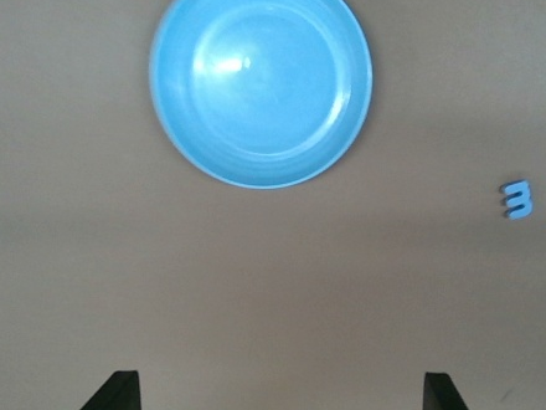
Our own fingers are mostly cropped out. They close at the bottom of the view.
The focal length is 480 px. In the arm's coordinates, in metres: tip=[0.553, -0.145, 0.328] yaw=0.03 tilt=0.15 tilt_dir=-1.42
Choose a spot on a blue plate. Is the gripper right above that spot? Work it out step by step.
Blue plate: at (262, 57)
Going straight down, the gripper lands at: (295, 201)
Error right in the picture ≈ -0.028 m
Error up in the picture ≈ 0.140 m
Picture right, in the arm's axes = (cos(yaw), sin(yaw)) = (cos(0.03), sin(0.03)) = (1.000, 0.030)
Picture up, in the arm's axes = (-sin(yaw), cos(yaw)) = (-0.030, 1.000)
Move = error right * picture right + error up * picture up = -0.028 * (1.000, 0.030) + 0.140 * (-0.030, 1.000) = (-0.032, 0.139) m
New position = tip + move = (0.553, -0.145) + (-0.032, 0.139) = (0.521, -0.006) m
Distance to move = sqrt((-0.032)^2 + 0.139^2) = 0.143 m
Lined up (within 0.02 m)? 0.143 >= 0.02, so no
